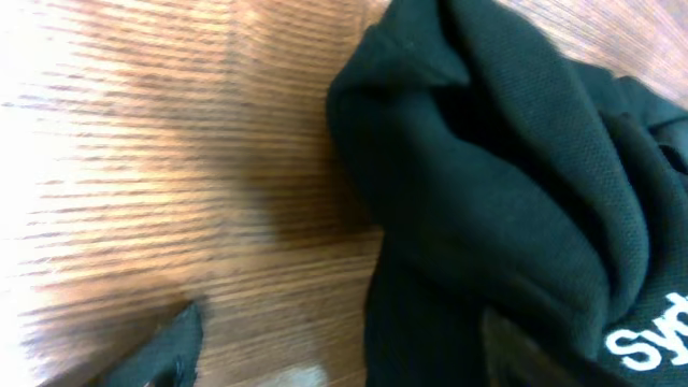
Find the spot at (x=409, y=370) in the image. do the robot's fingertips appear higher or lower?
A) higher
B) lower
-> A
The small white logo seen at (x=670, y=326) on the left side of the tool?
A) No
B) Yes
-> A
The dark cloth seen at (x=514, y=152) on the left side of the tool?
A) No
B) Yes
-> A
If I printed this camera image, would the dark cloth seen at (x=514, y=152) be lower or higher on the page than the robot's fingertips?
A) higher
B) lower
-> A
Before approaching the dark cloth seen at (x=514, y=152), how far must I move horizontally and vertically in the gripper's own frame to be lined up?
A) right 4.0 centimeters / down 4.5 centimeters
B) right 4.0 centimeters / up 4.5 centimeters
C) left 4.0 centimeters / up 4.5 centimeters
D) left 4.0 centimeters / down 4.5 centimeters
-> B
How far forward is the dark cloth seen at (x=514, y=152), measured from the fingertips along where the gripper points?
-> 0.6 centimeters
